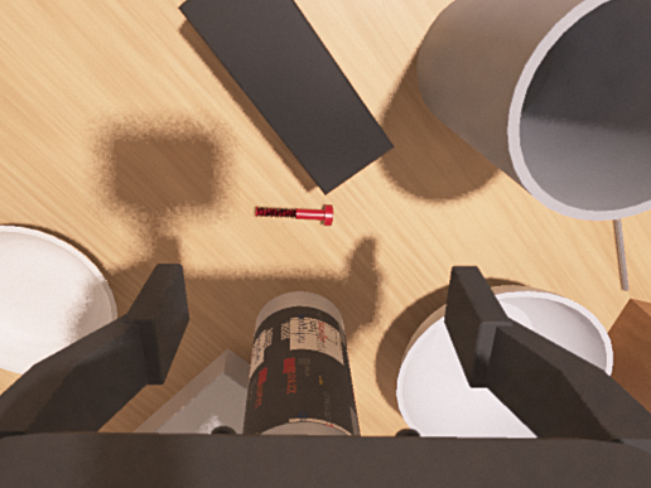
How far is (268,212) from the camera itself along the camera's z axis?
0.815 feet

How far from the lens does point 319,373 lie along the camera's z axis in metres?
0.221

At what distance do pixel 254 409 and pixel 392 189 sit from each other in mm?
128

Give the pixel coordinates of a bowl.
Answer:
(443, 381)

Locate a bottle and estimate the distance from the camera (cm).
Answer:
(300,370), 22.1 cm

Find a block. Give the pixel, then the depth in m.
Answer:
(285,69), 0.191 m

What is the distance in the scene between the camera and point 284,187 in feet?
0.824

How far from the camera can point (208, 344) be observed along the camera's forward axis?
11.56 inches

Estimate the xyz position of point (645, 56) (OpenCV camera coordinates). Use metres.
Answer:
(0.107, -0.063, 0.166)

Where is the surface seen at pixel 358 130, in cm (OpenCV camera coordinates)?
(1.4, -4.8, 20.3)

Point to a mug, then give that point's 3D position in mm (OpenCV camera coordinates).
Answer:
(588, 92), at (106, -61, 199)

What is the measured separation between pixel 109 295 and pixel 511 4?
222 millimetres

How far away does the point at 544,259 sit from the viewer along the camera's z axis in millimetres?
280

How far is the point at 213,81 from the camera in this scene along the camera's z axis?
0.225 m

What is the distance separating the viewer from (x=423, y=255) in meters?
0.274

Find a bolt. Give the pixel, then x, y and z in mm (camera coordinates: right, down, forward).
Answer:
(299, 213), at (-13, -16, 249)

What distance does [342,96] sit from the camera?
197 mm

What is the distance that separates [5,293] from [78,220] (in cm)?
6.4
